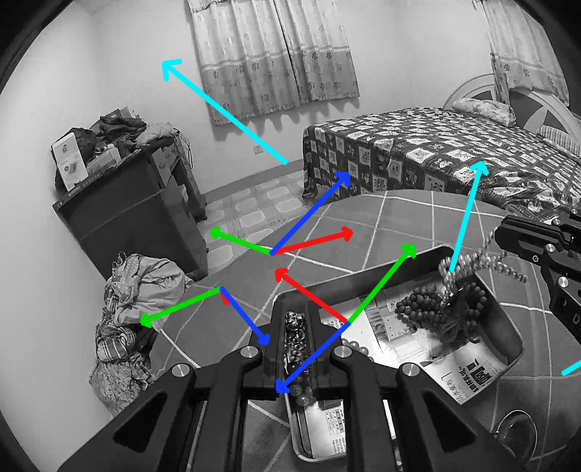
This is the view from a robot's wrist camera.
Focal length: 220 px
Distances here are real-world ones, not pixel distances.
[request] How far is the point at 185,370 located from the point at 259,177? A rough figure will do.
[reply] Roughly 90 inches
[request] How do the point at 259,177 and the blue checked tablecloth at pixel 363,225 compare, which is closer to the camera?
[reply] The blue checked tablecloth at pixel 363,225
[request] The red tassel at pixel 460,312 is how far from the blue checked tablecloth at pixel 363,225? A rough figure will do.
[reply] Roughly 8 inches
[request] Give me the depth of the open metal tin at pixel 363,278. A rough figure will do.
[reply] Roughly 8 inches
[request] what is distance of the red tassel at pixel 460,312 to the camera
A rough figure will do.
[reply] Roughly 6 inches
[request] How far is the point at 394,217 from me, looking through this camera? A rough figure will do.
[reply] Roughly 13 inches
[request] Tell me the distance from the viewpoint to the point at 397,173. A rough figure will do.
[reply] Roughly 27 inches
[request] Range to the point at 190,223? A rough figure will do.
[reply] Roughly 48 inches
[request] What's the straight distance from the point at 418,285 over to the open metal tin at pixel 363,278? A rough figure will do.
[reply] Roughly 3 inches
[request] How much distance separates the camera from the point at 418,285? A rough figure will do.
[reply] Roughly 9 inches
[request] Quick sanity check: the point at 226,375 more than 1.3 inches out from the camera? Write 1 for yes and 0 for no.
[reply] 1
